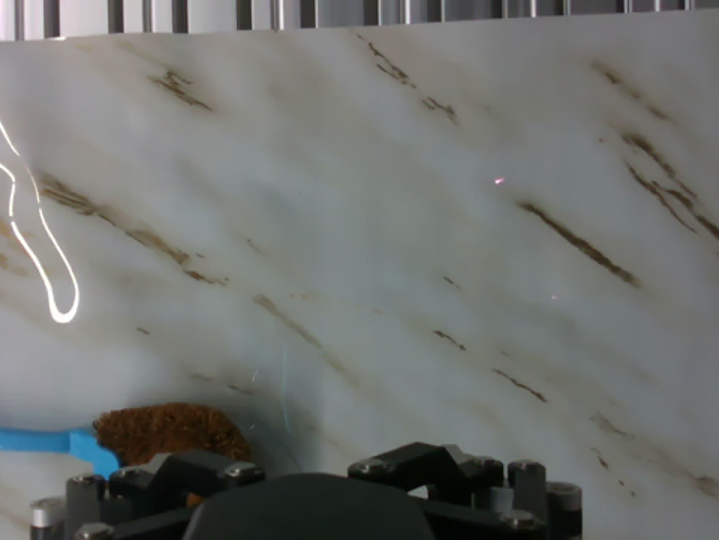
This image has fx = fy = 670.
- How much distance separates the camera from the point at column 107, row 246?
- 16.2 inches
- Please report the distance between the lens and the point at column 8, row 174.
- 16.0 inches
- Compute the depth of the point at column 171, row 246 in camera coordinates.
- 16.3 inches
- From the camera, how far is the point at column 104, row 312?
- 16.2 inches
- the point at column 301, row 167 further than 10 inches from cam
Yes or no?
- Yes
- Along the viewing direction, how far away is the point at column 131, row 282?
- 16.2 inches
- Camera-to-point at column 477, row 336 range?
- 16.9 inches
